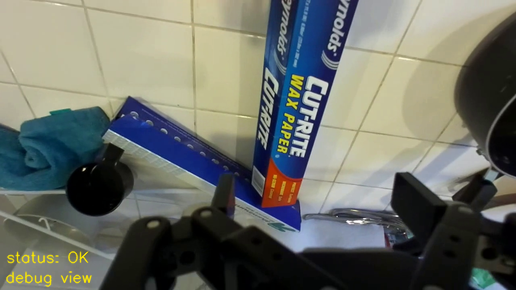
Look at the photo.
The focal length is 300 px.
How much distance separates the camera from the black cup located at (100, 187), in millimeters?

445 millimeters

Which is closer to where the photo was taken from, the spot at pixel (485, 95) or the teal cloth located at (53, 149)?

the spot at pixel (485, 95)

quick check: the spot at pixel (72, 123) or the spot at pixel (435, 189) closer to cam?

the spot at pixel (72, 123)

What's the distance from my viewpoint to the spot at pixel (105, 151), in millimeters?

423 millimeters

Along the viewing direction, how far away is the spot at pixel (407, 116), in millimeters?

377 millimeters

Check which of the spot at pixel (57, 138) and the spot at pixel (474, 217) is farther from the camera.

the spot at pixel (57, 138)

